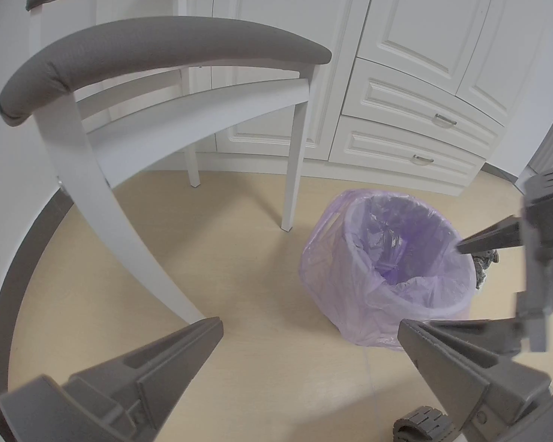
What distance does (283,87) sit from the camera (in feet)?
0.765

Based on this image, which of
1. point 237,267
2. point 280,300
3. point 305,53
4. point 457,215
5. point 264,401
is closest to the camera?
point 305,53

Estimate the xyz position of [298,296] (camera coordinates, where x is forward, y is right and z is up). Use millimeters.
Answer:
(422, 48, -172)

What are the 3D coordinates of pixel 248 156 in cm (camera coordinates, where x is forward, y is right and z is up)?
(69.4, -10.7, 23.6)

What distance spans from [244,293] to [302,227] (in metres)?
0.252

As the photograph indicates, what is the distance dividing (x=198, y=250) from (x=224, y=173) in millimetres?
355

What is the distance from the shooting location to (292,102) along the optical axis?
0.266m

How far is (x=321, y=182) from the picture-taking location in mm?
737

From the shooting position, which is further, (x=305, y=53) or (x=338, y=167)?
(x=338, y=167)

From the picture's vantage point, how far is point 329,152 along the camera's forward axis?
26.08 inches

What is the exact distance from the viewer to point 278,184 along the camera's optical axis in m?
0.709

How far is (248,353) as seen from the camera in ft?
1.097

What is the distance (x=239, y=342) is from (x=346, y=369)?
0.223 meters

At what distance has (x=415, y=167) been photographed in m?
0.673

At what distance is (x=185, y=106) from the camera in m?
0.136

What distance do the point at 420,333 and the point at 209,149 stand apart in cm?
74.1

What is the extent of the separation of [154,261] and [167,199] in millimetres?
532

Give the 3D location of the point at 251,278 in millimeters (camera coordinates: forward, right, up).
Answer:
(449, -60, -135)

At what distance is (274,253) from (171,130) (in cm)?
40.5

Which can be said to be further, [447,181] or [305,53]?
[447,181]

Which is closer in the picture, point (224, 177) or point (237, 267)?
point (237, 267)

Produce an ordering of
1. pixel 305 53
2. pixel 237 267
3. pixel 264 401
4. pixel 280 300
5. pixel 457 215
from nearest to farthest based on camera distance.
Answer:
1. pixel 305 53
2. pixel 264 401
3. pixel 280 300
4. pixel 237 267
5. pixel 457 215

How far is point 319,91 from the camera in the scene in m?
0.516
